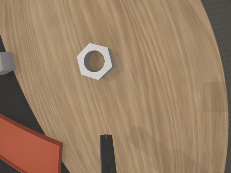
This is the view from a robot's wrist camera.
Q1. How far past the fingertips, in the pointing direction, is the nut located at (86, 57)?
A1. 6.0cm.

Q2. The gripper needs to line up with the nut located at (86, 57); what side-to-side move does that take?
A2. Left: 1.7cm.

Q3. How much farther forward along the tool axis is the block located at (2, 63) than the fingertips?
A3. 8.1cm.

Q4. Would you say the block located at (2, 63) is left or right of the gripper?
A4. Left.

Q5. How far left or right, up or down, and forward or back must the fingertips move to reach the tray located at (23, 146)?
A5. Left: 12.4cm / down: 8.5cm / forward: 4.8cm.

